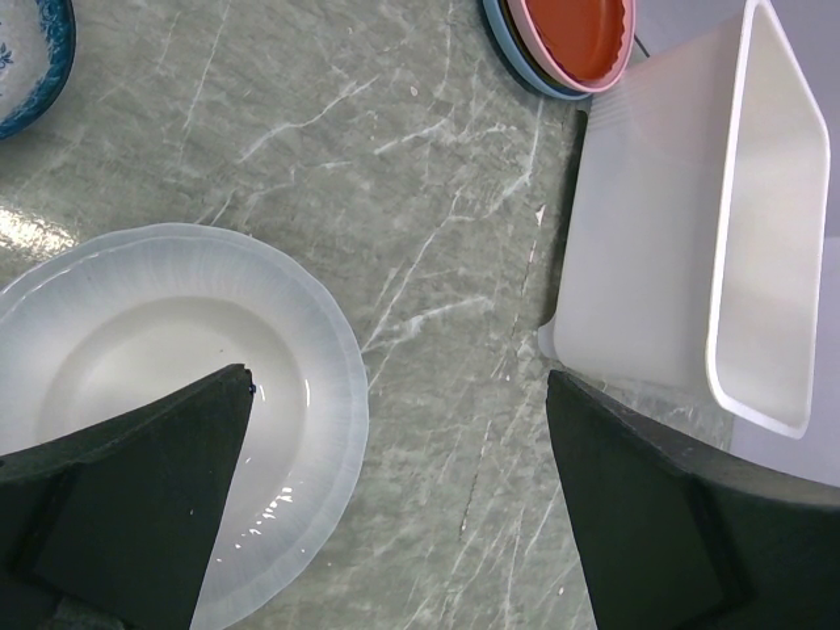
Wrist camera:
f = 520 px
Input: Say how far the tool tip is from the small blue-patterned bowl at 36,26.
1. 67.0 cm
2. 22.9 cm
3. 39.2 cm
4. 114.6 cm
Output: 2
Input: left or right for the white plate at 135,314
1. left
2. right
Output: 1
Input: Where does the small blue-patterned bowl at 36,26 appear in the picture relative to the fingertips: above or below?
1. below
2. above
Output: 2
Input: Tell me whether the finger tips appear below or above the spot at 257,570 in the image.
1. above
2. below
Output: 1
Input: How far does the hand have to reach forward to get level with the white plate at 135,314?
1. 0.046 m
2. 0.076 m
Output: 2
